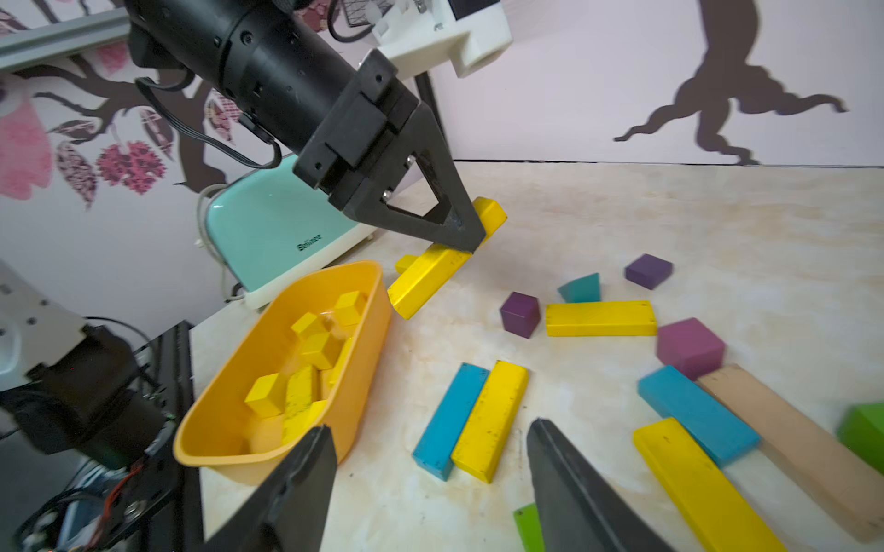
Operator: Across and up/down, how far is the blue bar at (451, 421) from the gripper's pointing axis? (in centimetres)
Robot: You'd move 1.6 cm right and 13.6 cm down.
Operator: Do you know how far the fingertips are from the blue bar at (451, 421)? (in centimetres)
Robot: 17.9 cm in a straight line.
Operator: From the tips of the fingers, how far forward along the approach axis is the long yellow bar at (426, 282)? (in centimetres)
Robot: About 10.5 cm along the axis.
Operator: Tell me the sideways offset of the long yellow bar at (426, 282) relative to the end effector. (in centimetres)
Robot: My estimate is 0.4 cm left.
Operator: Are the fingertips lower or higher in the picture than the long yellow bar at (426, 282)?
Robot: In the picture, the fingertips appear lower than the long yellow bar at (426, 282).
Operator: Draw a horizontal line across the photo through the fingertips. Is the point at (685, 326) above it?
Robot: Yes.
